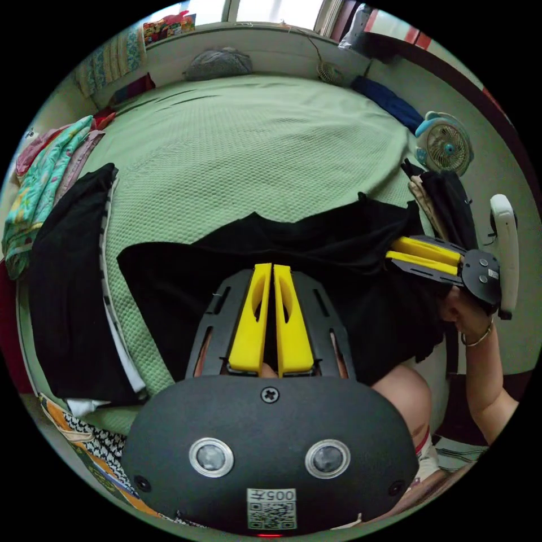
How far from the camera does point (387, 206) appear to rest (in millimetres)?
255

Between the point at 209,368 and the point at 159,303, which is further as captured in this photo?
the point at 159,303

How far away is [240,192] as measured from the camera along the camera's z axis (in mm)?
225

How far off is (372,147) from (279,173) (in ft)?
1.183

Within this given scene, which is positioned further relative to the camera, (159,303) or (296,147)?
(296,147)

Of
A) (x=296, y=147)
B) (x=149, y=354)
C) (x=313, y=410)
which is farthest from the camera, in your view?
(x=296, y=147)

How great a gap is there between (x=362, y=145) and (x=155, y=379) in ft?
2.276

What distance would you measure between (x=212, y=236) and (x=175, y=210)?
0.082 m

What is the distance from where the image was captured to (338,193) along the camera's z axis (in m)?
0.258

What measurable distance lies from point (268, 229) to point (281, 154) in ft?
0.602

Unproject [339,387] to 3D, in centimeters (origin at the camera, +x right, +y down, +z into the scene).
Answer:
(2.5, 4.3, 4.9)

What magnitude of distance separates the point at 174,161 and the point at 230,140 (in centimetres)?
12.2

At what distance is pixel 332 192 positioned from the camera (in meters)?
0.257

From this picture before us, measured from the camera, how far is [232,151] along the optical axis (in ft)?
0.793

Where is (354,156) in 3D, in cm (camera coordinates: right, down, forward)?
(20.2, -29.8, 30.2)

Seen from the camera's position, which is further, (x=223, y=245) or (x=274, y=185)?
(x=274, y=185)

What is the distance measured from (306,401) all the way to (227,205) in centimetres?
24.3

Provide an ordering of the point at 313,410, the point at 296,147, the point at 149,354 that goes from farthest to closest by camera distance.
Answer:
the point at 296,147 > the point at 149,354 > the point at 313,410

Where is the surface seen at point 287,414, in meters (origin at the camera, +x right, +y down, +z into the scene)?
(0.004, 0.048, 0.042)

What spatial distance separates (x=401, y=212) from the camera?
0.257 m

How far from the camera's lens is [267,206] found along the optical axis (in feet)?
0.743

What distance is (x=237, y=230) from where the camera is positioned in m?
0.203

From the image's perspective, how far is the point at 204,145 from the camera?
0.239 m
